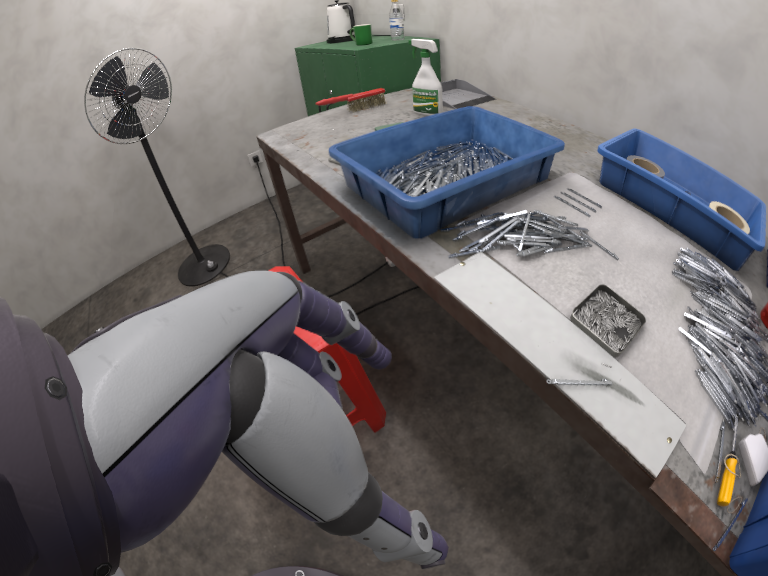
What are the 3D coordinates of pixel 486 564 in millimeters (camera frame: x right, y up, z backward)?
(287, -775, -735)

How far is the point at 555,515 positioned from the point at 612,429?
0.717m

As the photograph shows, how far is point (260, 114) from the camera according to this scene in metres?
1.789

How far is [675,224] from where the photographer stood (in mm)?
589

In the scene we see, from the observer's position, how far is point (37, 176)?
1131 millimetres

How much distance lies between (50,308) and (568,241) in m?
2.673

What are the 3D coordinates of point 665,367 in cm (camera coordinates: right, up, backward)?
(41.4, -11.7, -38.8)

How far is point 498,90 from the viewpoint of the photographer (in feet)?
4.130

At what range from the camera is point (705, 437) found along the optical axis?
0.989 feet

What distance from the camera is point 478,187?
61.9 centimetres

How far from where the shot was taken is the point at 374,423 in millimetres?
1028

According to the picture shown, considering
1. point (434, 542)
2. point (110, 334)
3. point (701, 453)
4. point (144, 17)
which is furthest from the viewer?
point (144, 17)

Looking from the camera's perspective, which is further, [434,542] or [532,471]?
[532,471]

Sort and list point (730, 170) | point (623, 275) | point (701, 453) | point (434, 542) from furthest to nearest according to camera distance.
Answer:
point (730, 170) > point (623, 275) > point (701, 453) > point (434, 542)

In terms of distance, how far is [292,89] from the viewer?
1.803 metres

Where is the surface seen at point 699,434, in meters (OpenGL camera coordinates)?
(0.430, -0.200, -0.307)

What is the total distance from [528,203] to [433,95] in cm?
58.1

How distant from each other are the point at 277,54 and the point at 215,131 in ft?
1.859

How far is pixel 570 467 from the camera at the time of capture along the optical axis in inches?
35.23

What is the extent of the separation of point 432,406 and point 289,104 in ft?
5.992

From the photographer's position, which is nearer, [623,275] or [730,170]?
[623,275]

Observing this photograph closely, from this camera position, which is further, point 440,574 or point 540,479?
point 540,479

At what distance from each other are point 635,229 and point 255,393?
786 mm
